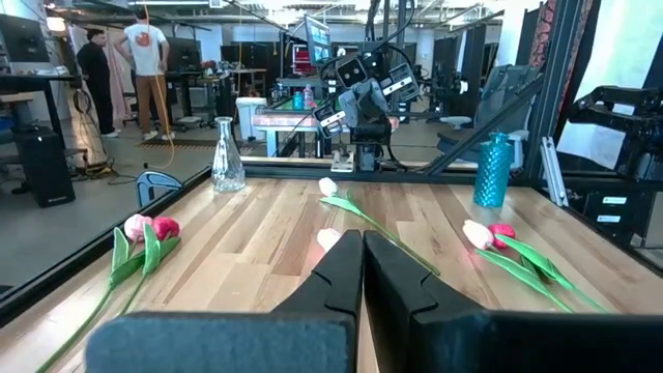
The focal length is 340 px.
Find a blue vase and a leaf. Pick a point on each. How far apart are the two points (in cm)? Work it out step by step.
Blue vase: at (495, 159), depth: about 60.3 cm
Leaf: at (120, 248), depth: about 43.4 cm
Gap across the image: about 58.5 cm
Depth gap = 60.3 - 43.4 = 16.9 cm
Distance = sqrt(gap across the image^2 + depth gap^2) = sqrt(58.5^2 + 16.9^2) = 60.9 cm
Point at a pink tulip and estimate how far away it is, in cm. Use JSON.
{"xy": [135, 223], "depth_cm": 47.5}
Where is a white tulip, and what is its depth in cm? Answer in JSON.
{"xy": [327, 185], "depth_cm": 65.9}
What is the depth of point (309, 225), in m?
0.55
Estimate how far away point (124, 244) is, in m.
0.45
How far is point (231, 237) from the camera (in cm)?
49.9
